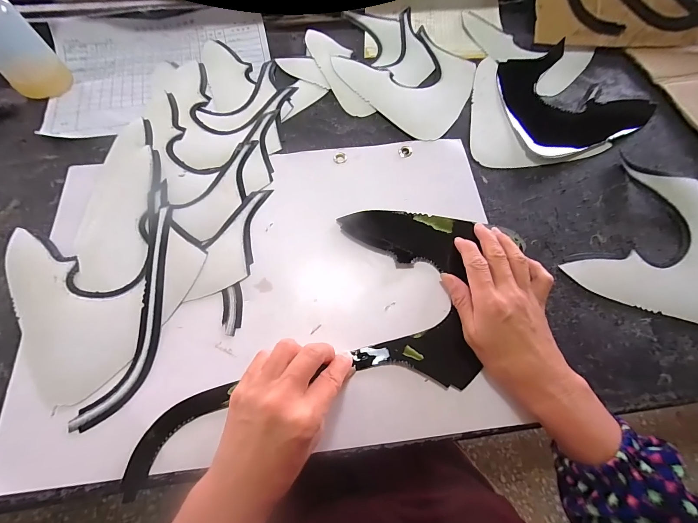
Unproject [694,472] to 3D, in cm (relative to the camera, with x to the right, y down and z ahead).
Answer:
(105.0, 64.3, 93.8)

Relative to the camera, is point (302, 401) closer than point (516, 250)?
Yes

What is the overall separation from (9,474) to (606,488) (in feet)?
1.504

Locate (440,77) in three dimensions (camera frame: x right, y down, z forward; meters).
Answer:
(0.129, -0.259, 0.434)

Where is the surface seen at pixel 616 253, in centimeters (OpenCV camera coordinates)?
(28.7, -0.9, 33.0)

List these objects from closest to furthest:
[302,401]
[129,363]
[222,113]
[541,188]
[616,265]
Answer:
[302,401] → [129,363] → [616,265] → [541,188] → [222,113]

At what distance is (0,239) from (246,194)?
254mm

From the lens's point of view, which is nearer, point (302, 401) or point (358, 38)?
point (302, 401)

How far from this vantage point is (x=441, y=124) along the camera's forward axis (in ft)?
1.300

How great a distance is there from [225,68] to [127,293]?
33.4 centimetres

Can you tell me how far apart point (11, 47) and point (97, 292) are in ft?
1.066

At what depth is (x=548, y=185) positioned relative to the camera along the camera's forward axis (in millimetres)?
364

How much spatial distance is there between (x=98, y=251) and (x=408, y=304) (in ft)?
1.045

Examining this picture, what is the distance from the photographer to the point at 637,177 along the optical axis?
35.7 centimetres

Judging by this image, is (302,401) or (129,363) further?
(129,363)

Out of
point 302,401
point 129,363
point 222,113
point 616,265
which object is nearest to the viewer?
point 302,401

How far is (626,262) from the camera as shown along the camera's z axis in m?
0.326

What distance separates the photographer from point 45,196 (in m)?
0.342

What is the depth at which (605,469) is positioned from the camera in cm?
22.6

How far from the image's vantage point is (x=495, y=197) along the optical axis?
0.355 m

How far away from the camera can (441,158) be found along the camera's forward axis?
1.236 feet

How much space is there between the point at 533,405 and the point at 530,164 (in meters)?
0.268

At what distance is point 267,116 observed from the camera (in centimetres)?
39.4
